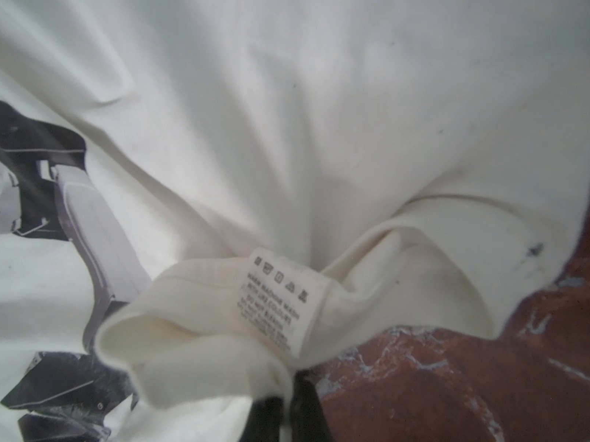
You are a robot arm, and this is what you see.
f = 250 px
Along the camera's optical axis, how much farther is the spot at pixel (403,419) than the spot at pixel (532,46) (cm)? 3.9 cm.
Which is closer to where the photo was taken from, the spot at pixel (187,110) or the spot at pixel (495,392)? The spot at pixel (187,110).
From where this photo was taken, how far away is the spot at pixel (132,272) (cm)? 11.6 cm.
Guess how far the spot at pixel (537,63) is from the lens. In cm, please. 8.4 cm.
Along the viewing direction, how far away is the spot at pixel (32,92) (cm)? 10.0 cm.
